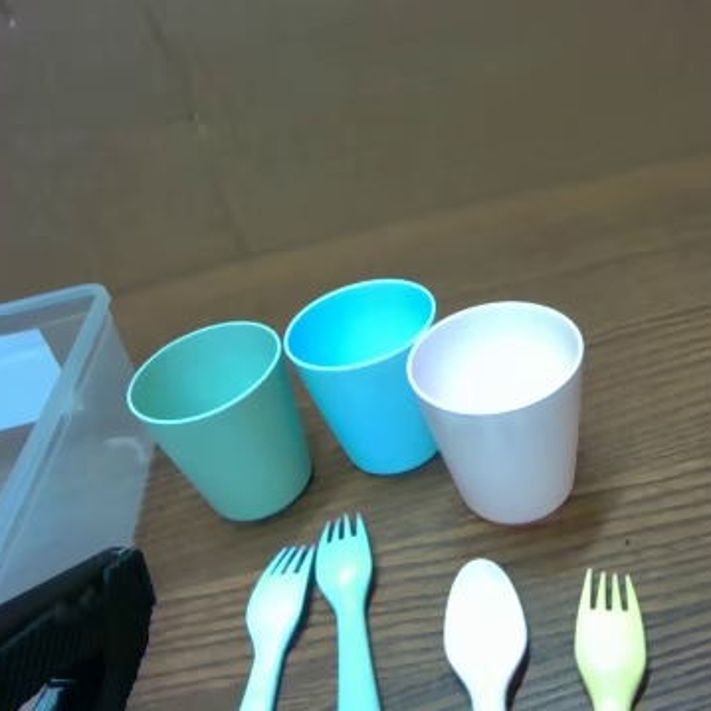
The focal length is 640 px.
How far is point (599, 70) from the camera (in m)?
0.57
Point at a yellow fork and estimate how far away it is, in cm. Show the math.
Pixel: (607, 622)
Opposite edges: (575, 640), (644, 640)
Apparent size = 644 - 575 = 69 px
Physical size: about 2.5 cm
Depth = focal length * physical size / apparent size = 640 * 2.5 / 69 = 23.2 cm
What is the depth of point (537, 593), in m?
0.27
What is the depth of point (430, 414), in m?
0.27
